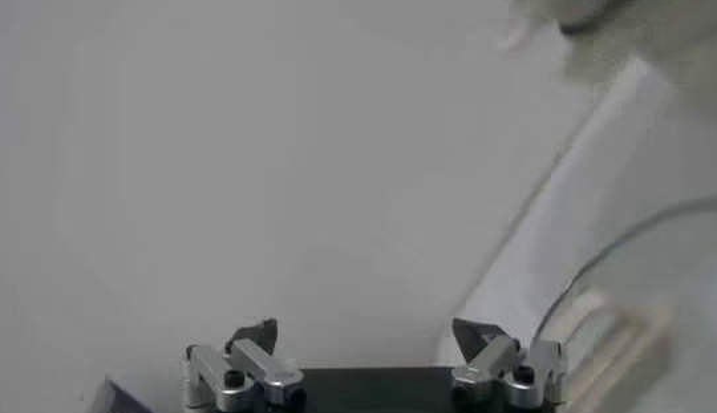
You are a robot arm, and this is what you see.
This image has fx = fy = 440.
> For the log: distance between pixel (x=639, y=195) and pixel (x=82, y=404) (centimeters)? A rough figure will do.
Around 96 cm.
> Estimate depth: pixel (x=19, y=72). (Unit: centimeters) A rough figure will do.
66 cm.
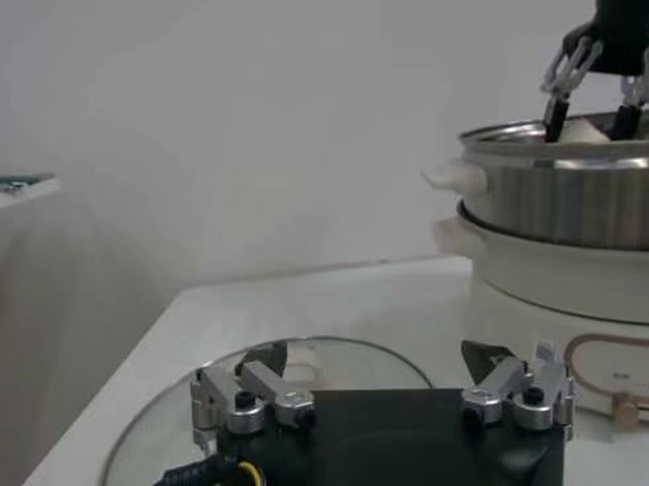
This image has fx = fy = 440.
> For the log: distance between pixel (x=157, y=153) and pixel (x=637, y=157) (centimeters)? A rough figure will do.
Around 63 cm.
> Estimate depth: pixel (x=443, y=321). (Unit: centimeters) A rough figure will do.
52 cm.
